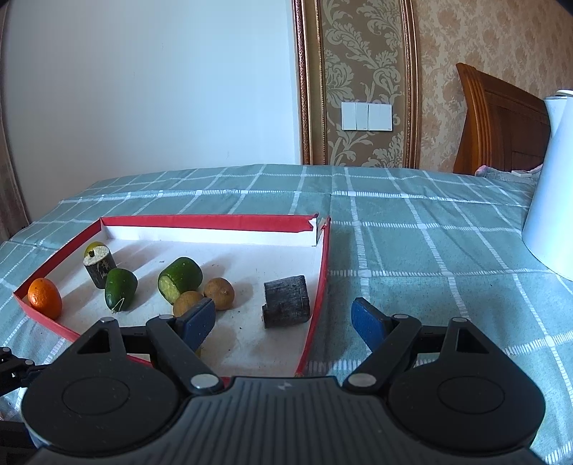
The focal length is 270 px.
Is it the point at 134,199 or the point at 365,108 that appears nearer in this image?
the point at 134,199

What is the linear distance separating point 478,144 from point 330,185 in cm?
69.1

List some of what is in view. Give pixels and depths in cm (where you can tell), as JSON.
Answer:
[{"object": "tray", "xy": [319, 279]}, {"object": "green checked bedspread", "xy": [412, 243], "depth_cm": 28.2}]

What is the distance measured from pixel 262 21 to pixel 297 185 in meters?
0.605

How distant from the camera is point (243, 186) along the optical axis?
18.61 inches

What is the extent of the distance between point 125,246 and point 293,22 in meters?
0.709

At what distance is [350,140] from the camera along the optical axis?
0.762 m

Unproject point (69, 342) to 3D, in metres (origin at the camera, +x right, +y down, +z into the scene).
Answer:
(-0.193, 0.094, 0.168)

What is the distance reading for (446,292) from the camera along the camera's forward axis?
0.209 meters

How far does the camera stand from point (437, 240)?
283 millimetres

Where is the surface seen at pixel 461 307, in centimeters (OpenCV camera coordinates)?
(15.3, 6.0, 19.0)

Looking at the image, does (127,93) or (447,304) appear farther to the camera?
(127,93)

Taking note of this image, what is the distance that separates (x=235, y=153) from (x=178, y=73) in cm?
33.6

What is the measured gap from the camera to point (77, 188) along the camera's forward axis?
31.60 inches

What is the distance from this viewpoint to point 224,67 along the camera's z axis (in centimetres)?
68.6

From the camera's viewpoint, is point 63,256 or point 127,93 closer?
point 63,256

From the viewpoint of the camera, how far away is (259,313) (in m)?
0.205

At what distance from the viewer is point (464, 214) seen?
1.116 ft
